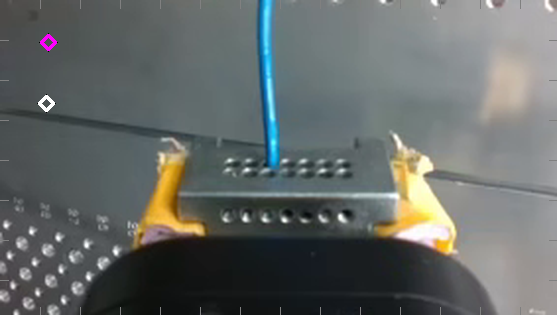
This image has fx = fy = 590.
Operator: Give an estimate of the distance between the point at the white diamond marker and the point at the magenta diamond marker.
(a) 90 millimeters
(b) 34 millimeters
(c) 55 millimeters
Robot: b
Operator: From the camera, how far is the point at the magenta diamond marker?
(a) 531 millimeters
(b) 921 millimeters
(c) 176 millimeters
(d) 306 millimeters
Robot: d
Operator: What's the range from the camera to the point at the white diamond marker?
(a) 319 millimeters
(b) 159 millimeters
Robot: a
